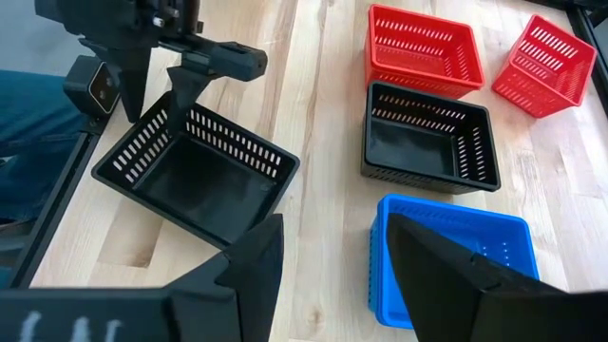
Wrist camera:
Question: From the camera's view, is my hand to the right of the blue basket @ (x=492, y=233)?
A: Yes
B: No
Answer: B

Question: Would you say the black basket @ (x=429, y=151) sits to the right of the claw?
A: No
B: Yes
Answer: B

Question: Judging by the image, which way, down or up, should the black basket @ (x=429, y=151) go to reach the blue basket @ (x=492, y=233)?
A: down
B: up
Answer: A

Question: Would advancing the gripper 10 inches along its pointing direction leave the fingertips short of the point level with the blue basket @ (x=492, y=233)?
A: No
B: Yes
Answer: A

